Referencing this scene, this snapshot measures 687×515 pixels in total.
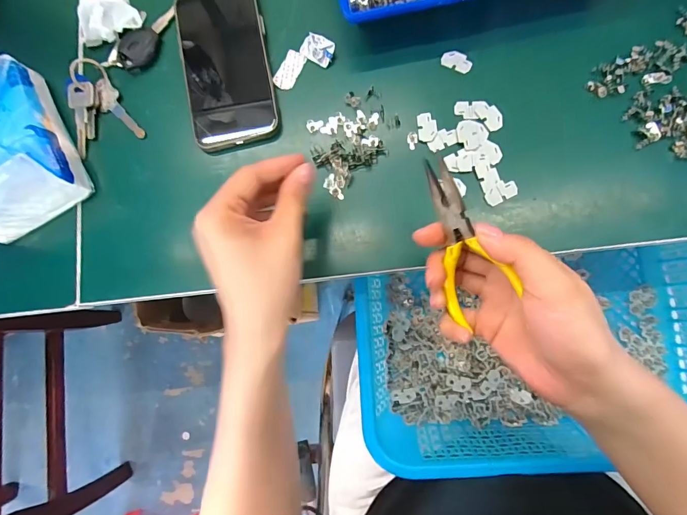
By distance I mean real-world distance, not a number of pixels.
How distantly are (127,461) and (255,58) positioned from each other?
1106 mm

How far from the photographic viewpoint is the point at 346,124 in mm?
343

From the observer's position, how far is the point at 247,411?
26.4 centimetres

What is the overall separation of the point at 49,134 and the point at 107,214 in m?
0.079

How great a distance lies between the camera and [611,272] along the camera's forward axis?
1.411 ft

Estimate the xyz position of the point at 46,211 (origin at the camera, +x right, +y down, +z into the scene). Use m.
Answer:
(-0.261, -0.041, 0.344)

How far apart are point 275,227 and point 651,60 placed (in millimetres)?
337

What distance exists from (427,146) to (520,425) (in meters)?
0.303

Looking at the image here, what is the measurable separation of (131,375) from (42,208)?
85.5 cm

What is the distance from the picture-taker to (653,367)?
0.416m

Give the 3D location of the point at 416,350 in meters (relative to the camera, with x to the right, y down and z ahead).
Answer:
(0.081, 0.103, 0.433)

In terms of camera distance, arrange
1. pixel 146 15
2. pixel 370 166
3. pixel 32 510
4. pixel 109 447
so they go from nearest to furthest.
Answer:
pixel 370 166, pixel 146 15, pixel 32 510, pixel 109 447

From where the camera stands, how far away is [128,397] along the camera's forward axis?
1.044m

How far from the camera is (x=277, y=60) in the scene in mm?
362

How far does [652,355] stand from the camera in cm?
41.5

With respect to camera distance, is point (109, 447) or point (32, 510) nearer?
point (32, 510)

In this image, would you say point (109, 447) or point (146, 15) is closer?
point (146, 15)

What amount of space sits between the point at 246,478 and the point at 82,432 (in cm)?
103.8

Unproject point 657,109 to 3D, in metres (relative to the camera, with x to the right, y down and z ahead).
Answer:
(0.253, -0.120, 0.311)

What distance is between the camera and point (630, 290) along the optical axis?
0.426 m

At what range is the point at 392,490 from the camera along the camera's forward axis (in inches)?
15.92

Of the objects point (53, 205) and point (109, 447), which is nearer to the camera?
point (53, 205)

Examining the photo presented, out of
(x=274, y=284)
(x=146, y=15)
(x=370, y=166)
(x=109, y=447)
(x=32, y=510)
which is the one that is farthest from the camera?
(x=109, y=447)
